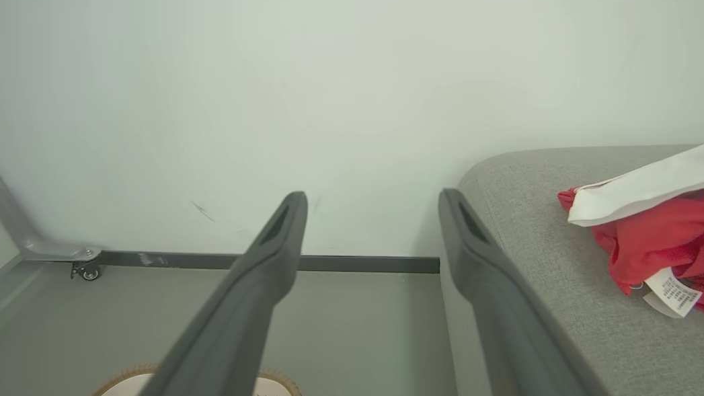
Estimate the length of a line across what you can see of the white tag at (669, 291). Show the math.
Physical size: about 2.4 cm
Edges: (657, 308), (678, 281)
Apparent size = sqrt((678 - 657)^2 + (308 - 281)^2) = 34 px
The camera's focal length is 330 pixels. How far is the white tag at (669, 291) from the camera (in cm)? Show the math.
Depth = focal length * physical size / apparent size = 330 * 2.4 / 34 = 23.3 cm
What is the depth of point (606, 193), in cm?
27.4
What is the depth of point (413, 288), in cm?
70.6
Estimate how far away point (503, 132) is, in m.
0.538
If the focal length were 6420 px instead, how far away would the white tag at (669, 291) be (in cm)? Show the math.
Depth = focal length * physical size / apparent size = 6420 * 2.4 / 34 = 453.2 cm
